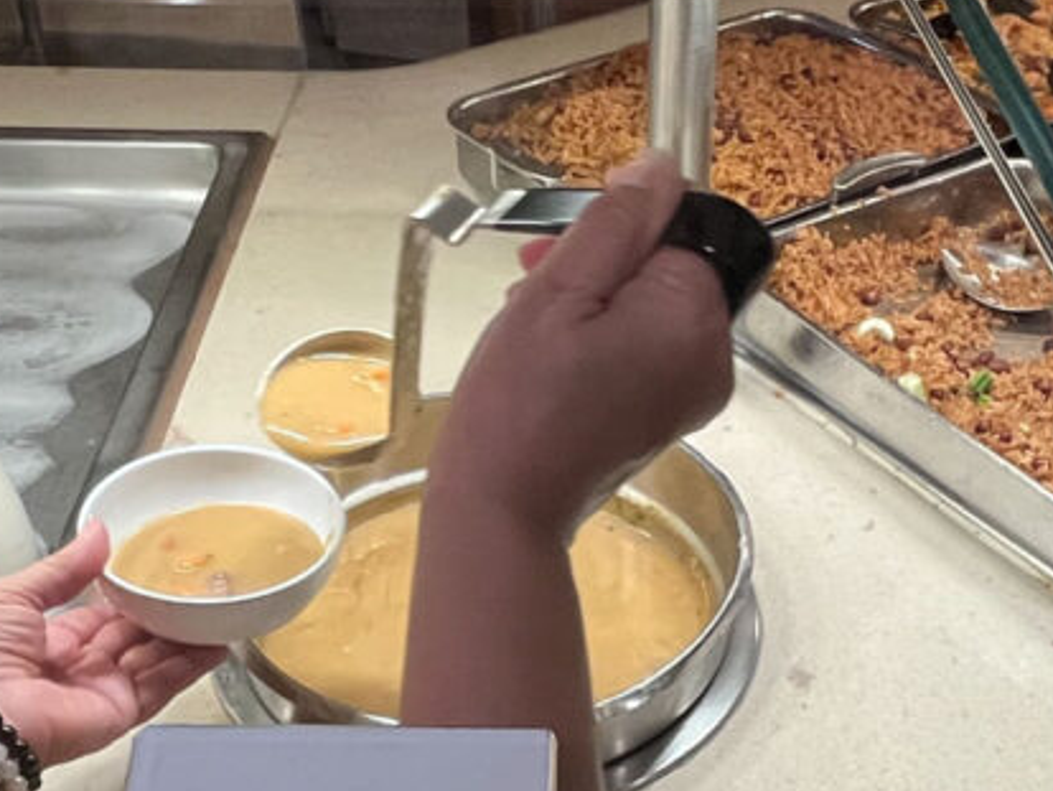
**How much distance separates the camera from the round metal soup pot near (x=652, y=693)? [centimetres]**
It's 86.1 cm away.

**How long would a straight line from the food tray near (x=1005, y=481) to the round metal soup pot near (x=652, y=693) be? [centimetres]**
~34.7 cm

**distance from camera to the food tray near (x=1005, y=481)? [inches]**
Maybe 43.5 in.

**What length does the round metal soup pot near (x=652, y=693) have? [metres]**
0.252 m, roughly.

